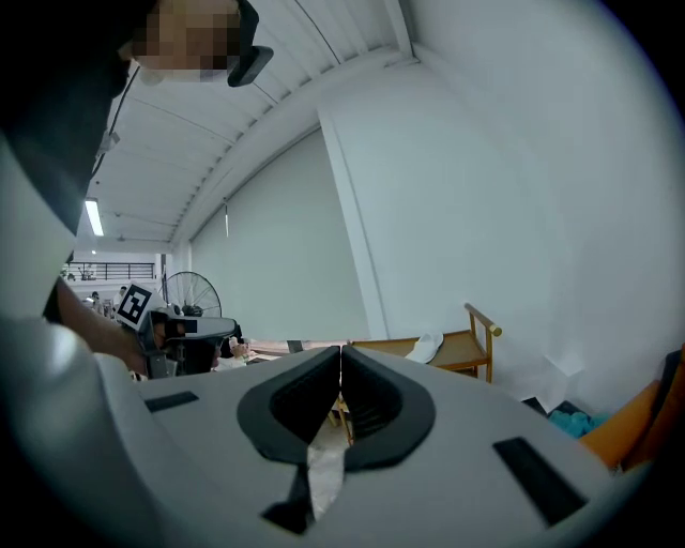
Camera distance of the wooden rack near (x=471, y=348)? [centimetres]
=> Close to 48.2 centimetres.
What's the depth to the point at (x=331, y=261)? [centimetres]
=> Roughly 116.7 centimetres from the viewpoint.
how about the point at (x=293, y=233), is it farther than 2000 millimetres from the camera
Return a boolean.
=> False
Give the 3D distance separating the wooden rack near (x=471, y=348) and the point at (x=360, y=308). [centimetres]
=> Around 70.1 centimetres.
